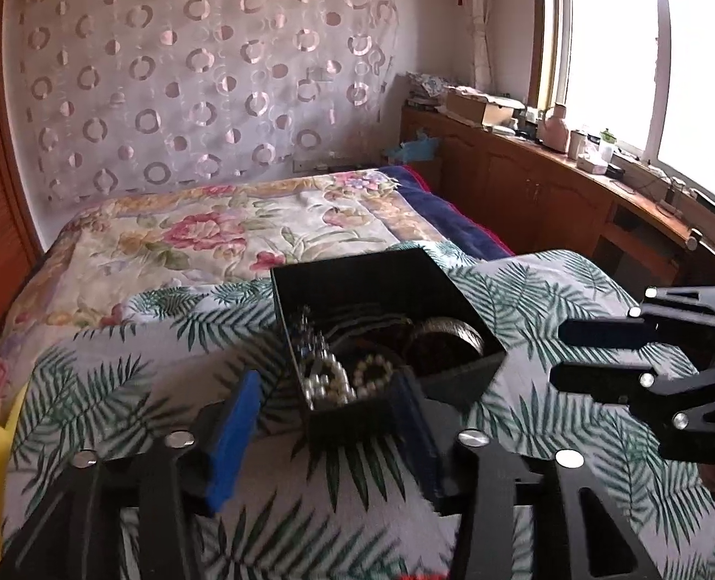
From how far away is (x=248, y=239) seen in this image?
930mm

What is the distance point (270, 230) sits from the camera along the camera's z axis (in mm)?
991

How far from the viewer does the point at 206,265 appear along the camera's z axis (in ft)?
2.639

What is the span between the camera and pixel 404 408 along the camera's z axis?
0.099 meters

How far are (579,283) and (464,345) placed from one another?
27.7 centimetres

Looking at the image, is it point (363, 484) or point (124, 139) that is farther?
point (124, 139)

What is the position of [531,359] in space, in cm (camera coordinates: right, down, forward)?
(15.4, 6.0, 26.5)

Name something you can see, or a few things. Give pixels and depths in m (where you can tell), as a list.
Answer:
- pearl strand [328, 383]
- palm-leaf bedspread [108, 389]: 0.203 m
- round metal bangle [446, 336]
- black open-topped box [385, 273]: 0.277 m
- jewelled hairpiece [308, 339]: 0.240 m

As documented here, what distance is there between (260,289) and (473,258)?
0.589 m

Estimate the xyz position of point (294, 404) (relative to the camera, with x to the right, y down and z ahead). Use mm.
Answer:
(-42, 79, 219)

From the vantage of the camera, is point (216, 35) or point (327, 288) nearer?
point (327, 288)

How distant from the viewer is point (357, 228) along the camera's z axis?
102.9 centimetres

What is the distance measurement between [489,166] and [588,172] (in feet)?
1.770

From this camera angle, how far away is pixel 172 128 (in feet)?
5.005

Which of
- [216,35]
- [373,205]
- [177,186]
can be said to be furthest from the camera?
[177,186]

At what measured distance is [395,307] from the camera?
287 millimetres

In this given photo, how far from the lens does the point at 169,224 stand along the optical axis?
0.987 m

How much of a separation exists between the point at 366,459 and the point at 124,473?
15.9 cm
